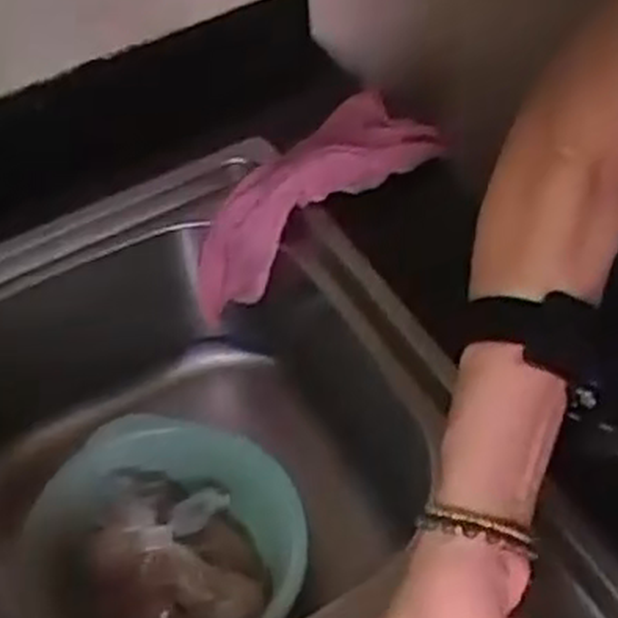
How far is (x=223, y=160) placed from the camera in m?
0.695

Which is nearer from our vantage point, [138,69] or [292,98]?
[138,69]

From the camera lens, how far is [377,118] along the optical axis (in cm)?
70.3

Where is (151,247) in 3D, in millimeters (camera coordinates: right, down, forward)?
(-118, -46, 691)

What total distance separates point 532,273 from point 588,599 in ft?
0.587

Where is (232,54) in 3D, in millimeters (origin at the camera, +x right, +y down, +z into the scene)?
(-62, -209, 762)

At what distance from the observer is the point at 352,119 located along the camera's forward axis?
2.300ft

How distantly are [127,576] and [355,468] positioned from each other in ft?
0.643

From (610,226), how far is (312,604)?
0.388 metres

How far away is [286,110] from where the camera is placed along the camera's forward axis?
84.4 cm

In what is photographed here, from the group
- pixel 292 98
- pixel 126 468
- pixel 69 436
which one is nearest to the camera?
pixel 126 468

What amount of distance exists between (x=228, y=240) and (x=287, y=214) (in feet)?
0.202

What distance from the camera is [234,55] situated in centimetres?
76.4

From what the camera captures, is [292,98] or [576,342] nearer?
[576,342]

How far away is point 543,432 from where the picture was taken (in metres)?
0.429

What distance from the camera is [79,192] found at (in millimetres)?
714

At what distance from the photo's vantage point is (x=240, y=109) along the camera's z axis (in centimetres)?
81.4

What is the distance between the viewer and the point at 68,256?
66.5 centimetres

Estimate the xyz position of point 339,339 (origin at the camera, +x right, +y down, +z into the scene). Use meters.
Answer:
(0.025, 0.025, 0.760)

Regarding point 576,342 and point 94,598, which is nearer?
point 576,342

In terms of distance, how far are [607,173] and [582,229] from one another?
27 millimetres

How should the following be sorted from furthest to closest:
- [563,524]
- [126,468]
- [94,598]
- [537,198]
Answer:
[126,468], [94,598], [563,524], [537,198]

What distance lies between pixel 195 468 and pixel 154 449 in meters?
0.034
